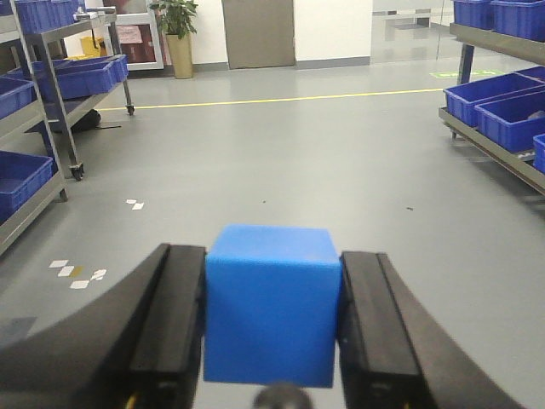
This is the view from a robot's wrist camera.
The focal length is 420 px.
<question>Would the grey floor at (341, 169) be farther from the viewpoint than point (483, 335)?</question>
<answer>yes</answer>
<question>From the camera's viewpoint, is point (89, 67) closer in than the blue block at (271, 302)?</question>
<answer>no</answer>
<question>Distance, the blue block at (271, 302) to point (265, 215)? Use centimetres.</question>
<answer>about 198.5 cm</answer>
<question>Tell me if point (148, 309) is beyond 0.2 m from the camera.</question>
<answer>no</answer>
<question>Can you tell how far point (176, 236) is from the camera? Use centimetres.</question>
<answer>about 197.1 cm</answer>
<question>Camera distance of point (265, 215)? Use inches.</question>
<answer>about 82.1 in</answer>
